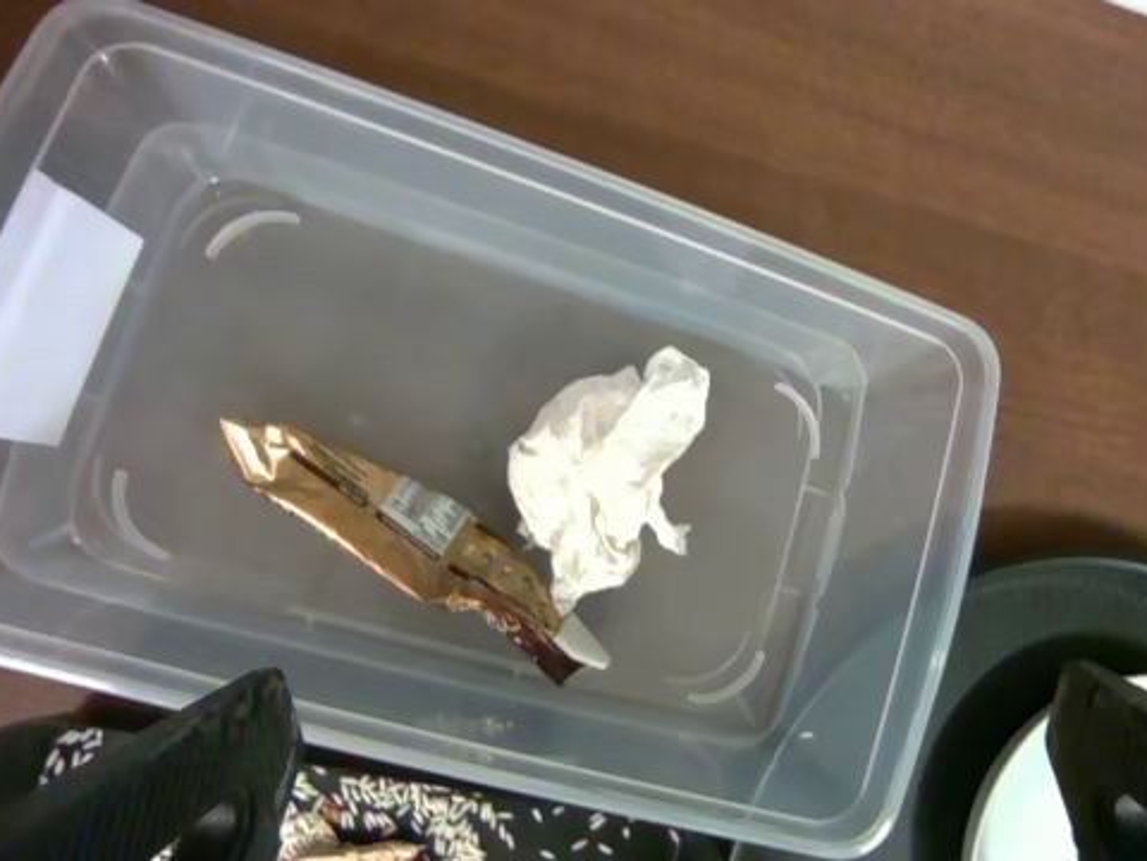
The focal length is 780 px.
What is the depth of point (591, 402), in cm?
30.7
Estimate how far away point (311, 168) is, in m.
0.313
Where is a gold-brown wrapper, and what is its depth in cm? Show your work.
Position in the image: (395, 522)
Opposite edges: (222, 420), (560, 624)
Size in pixels = √((560 − 222)² + (624 − 420)²) = 395 px
True size ≈ 14.4 cm
Depth = focal length × true size / size in pixels = 780 × 14.4 / 395 = 28.4 cm
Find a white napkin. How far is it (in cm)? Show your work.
Position in the image: (612, 431)
Opposite edges: (523, 521), (696, 434)
Size in pixels = √((696 − 523)² + (521 − 434)²) = 194 px
True size ≈ 7.6 cm
Depth = focal length × true size / size in pixels = 780 × 7.6 / 194 = 30.6 cm
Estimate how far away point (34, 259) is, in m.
0.242
